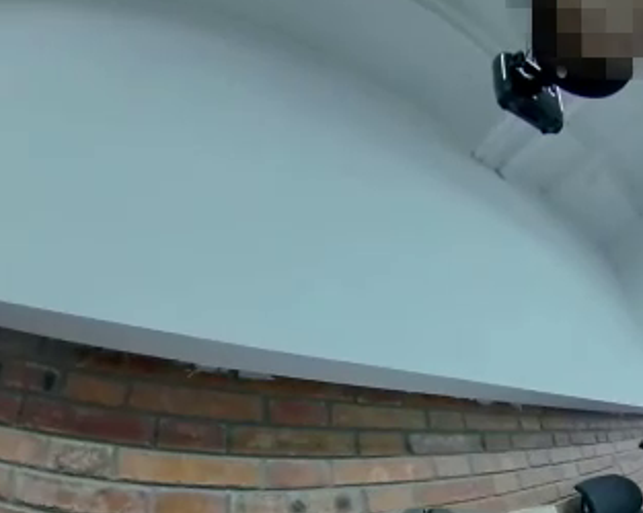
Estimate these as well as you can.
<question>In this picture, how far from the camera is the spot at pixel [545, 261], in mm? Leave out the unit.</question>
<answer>1214</answer>
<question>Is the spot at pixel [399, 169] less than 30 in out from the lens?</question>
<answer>no</answer>
